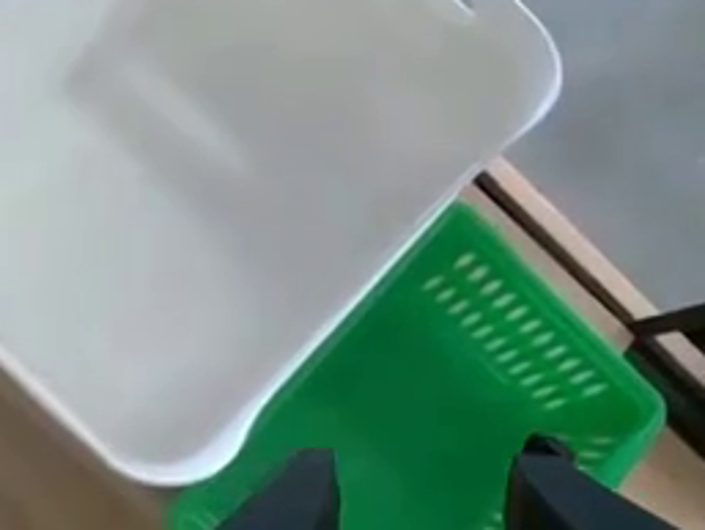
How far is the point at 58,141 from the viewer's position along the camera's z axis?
333 millimetres

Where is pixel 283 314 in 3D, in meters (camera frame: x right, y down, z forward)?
(-0.026, 0.019, 0.337)

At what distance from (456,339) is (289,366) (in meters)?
0.113

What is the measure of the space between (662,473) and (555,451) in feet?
0.391

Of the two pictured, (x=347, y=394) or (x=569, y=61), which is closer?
(x=347, y=394)

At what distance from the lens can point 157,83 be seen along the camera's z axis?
34.8cm

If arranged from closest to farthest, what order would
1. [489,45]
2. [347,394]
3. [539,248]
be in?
[489,45] → [347,394] → [539,248]

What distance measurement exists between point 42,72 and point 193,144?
60 millimetres

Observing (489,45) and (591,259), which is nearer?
(489,45)

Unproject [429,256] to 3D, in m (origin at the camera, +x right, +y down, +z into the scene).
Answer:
(0.030, -0.003, 0.347)

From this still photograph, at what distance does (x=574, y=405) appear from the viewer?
352 millimetres

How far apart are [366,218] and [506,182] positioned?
11.2 centimetres

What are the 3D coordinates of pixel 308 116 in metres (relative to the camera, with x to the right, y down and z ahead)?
(-0.017, -0.058, 0.358)

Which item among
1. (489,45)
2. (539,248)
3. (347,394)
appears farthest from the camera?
(539,248)

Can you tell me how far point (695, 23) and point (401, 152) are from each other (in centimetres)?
148.3

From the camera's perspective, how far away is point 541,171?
4.850 feet

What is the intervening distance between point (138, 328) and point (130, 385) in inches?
0.85

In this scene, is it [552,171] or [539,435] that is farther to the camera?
[552,171]

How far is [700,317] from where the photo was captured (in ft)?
1.218

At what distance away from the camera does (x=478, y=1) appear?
30.9cm

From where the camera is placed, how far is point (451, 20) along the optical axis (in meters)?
0.320

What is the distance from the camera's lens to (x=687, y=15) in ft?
5.432

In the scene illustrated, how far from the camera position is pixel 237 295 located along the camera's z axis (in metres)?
0.338
